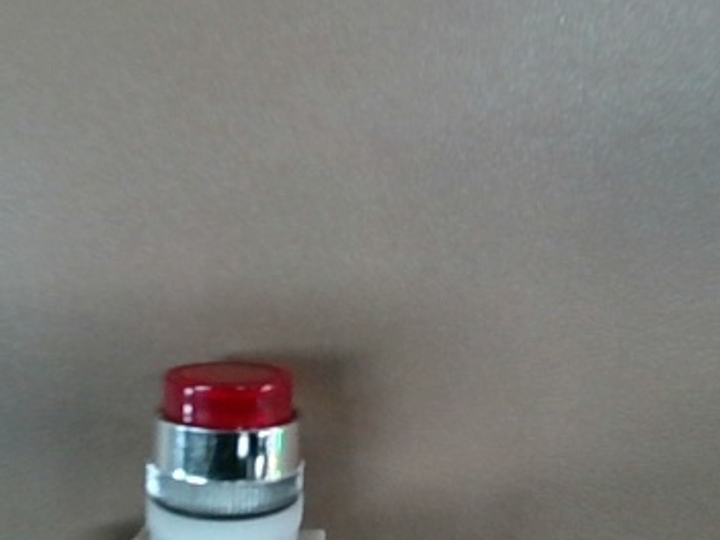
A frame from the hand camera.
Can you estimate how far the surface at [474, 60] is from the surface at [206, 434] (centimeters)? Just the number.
8.3

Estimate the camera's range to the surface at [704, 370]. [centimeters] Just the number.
15.6

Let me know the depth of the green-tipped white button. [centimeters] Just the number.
not in frame

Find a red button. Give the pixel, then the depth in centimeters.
[228, 395], 13.2 centimeters

